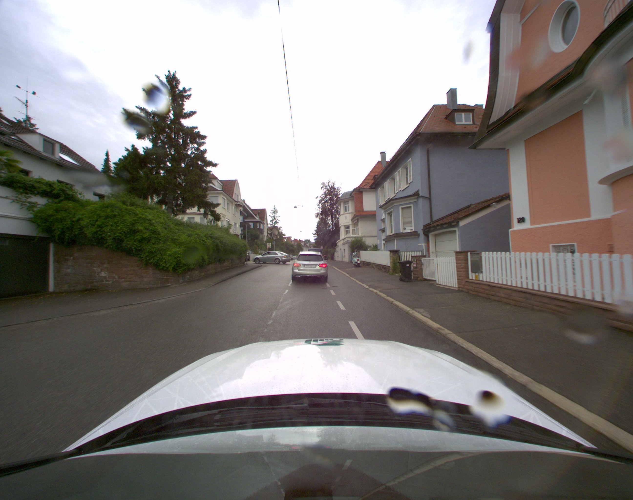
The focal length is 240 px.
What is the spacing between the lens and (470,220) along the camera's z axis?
1097 centimetres

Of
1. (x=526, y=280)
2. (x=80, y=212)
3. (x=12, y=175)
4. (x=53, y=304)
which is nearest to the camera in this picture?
(x=526, y=280)

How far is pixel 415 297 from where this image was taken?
6984mm

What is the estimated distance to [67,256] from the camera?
1042 centimetres

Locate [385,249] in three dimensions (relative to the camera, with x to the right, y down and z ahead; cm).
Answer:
(475, 9, 1733)

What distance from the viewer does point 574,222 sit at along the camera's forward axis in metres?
6.04

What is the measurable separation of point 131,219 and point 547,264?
46.0 ft

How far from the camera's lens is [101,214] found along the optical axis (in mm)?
9809

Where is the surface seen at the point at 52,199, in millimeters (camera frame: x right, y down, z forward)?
(-12068, -2165, 10650)

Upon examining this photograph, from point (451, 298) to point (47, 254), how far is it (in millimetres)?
15975

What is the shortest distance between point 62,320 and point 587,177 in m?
12.8

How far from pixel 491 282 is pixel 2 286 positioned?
54.5 ft

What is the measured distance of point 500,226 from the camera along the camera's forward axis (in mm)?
11001

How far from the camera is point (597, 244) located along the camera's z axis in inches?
218

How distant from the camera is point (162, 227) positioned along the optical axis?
11.2 m

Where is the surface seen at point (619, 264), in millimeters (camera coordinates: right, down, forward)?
(4755, 255, 3770)

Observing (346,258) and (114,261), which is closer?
(114,261)

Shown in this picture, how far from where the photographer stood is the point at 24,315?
18.6 ft

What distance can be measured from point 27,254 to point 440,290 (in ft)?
52.0

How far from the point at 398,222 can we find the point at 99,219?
50.1 ft

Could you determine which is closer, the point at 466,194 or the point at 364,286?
the point at 364,286

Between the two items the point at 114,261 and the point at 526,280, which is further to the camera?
the point at 114,261

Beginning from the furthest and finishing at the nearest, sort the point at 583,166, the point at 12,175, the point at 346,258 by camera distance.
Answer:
the point at 346,258 → the point at 12,175 → the point at 583,166
